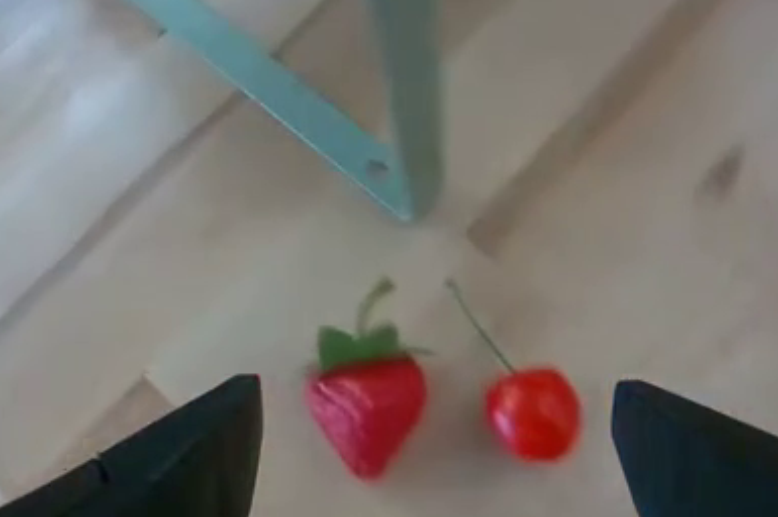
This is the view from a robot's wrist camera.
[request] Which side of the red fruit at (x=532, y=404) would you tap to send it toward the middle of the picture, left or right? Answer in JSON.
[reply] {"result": "right"}
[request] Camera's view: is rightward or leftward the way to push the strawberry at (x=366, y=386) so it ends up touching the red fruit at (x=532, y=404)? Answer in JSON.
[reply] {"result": "rightward"}
